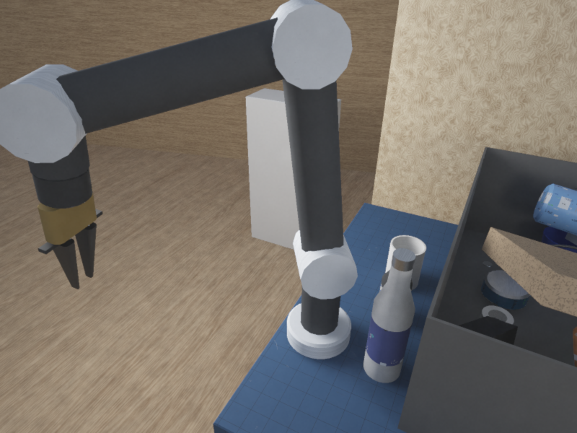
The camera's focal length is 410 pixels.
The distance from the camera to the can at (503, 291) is 77.8 centimetres.
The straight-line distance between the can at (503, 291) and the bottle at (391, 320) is 33.3 centimetres.
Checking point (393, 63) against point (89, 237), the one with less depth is point (89, 237).
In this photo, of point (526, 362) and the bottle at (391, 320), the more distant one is the bottle at (391, 320).
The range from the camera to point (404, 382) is 64.9 centimetres.
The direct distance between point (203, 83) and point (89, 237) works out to 28.8 centimetres.
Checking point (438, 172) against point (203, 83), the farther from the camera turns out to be point (438, 172).
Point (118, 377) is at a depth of 163.6 centimetres.
